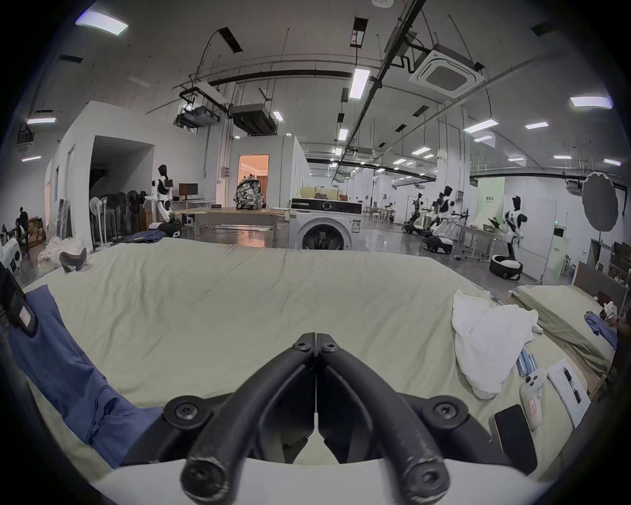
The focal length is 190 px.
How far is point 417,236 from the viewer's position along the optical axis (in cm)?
571.0

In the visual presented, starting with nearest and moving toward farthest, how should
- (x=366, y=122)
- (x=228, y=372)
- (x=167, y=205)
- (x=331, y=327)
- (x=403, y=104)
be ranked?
(x=228, y=372) < (x=331, y=327) < (x=167, y=205) < (x=403, y=104) < (x=366, y=122)

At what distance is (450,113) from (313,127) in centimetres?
566.5

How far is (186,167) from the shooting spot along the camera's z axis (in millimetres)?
4575

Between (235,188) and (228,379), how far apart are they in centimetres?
692.1

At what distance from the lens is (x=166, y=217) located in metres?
2.937

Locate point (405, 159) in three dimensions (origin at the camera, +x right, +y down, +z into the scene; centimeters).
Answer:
(382.7, -397.4, 674.6)

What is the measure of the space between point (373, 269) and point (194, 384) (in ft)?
2.333

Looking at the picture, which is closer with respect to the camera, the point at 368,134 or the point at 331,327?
the point at 331,327

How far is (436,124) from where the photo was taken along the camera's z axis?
194.43 inches

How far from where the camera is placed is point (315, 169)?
7529 millimetres

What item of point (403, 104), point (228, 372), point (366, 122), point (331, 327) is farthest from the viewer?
point (366, 122)

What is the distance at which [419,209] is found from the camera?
6003 mm

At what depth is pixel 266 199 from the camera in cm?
621.1

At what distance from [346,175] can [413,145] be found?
3328mm

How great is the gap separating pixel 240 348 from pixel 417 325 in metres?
0.399

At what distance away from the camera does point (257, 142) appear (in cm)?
567.0

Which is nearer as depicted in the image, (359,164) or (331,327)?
(331,327)

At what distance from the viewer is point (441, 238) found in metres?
3.565

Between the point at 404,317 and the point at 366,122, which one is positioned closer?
the point at 404,317

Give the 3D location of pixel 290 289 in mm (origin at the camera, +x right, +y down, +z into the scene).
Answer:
(-76, 110, 546)

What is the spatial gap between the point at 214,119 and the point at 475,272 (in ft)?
25.684

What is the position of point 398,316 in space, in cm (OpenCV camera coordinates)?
(21.2, 16.3, 43.1)
